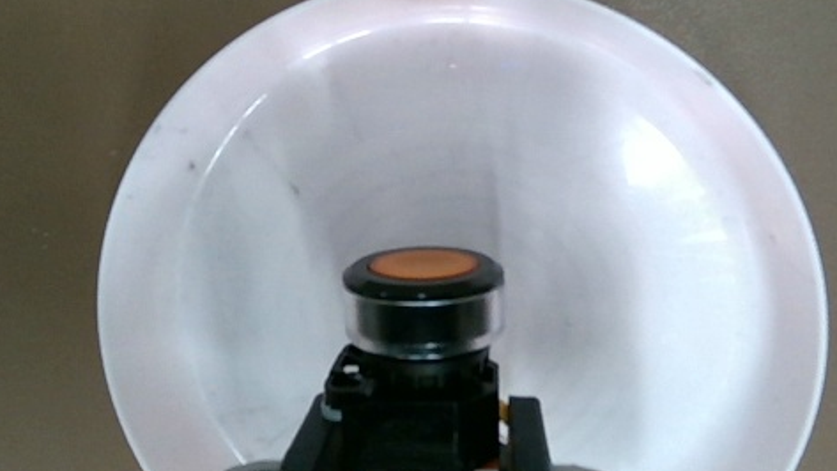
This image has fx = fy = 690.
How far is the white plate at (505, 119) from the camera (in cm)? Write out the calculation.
Actual size ~ 17.9 cm
Edge pixels: (106, 236), (819, 256)
Size in pixels = sqrt((819 - 106)**2 + (256 - 236)**2) = 713 px
Distance from the camera = focal length * actual size / size in pixels = 690 * 17.9 / 713 = 17.3 cm
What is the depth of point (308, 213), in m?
0.184
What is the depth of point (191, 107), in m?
0.169
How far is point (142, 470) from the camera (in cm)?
21.1
